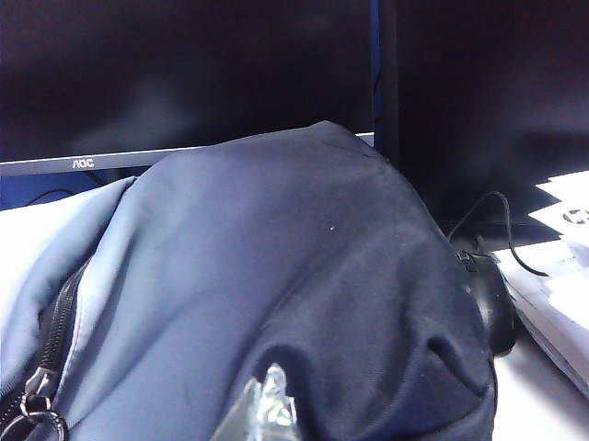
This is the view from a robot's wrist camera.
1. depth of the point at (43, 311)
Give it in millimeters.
201mm.
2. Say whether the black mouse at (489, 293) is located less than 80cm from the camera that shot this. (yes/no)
Yes.
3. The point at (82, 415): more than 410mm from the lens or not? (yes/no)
No.
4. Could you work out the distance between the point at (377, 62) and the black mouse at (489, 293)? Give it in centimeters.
23.8cm.
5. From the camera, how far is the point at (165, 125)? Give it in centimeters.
45.4cm.
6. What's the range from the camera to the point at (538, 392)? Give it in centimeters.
29.5cm.
